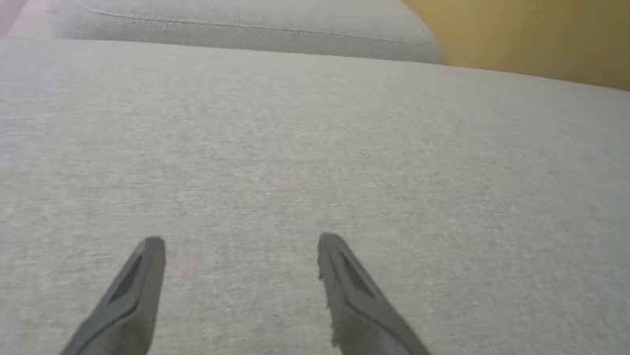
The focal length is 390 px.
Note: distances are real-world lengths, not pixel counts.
distance from the point at (8, 138) to the point at (26, 223) is roughly 2.5 in
The z-distance from the camera to the point at (205, 229) is 6.3 in.
The direct distance between the point at (71, 302) and the point at (596, 180) works out to 12.1 in.
The camera is separated from the point at (569, 38) by 23.9 in.
The point at (71, 302) sits 4.7 in from the camera.
Checking the point at (596, 180) against the point at (8, 138), the farther from the camera turns out to be the point at (596, 180).
